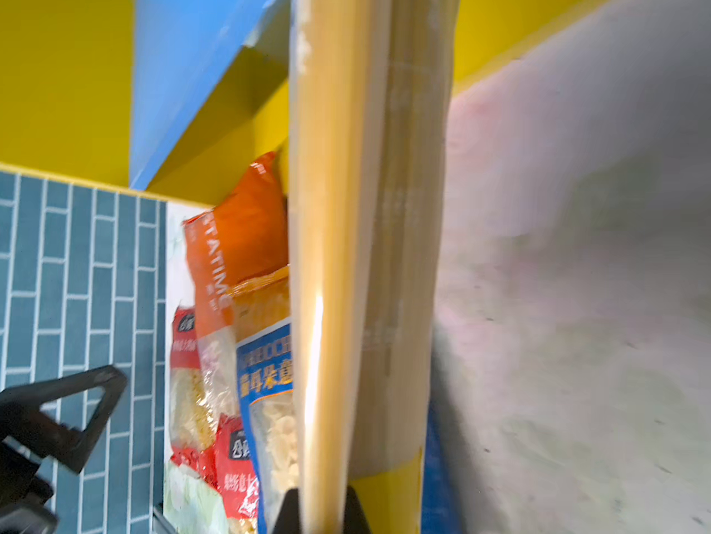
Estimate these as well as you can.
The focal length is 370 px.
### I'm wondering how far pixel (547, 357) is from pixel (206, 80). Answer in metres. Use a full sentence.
Going straight from pixel (206, 80) to pixel (547, 357) covers 0.239 metres.

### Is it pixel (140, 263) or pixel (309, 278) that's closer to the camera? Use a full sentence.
Of pixel (140, 263) and pixel (309, 278), the lower depth value goes to pixel (309, 278).

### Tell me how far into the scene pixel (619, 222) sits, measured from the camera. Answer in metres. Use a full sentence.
The range from the camera to pixel (619, 222) is 0.188 metres.

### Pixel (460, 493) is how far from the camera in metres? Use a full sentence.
The image puts pixel (460, 493) at a depth of 0.229 metres.

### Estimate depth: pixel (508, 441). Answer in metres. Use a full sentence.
Seen from the camera, pixel (508, 441) lies at a depth of 0.212 metres.

